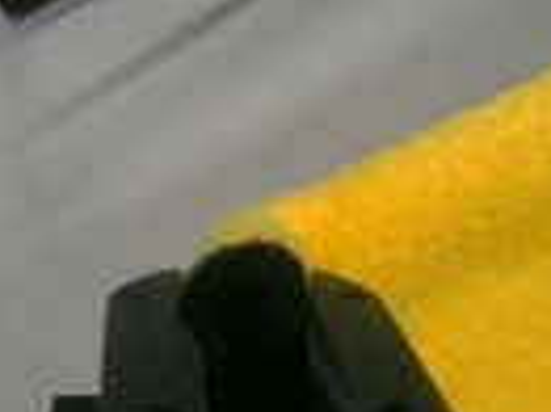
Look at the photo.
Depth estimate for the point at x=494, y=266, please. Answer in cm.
11.0
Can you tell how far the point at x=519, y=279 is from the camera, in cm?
11.3
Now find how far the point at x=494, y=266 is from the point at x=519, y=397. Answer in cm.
1.7
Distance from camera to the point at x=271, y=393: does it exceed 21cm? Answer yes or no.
No.
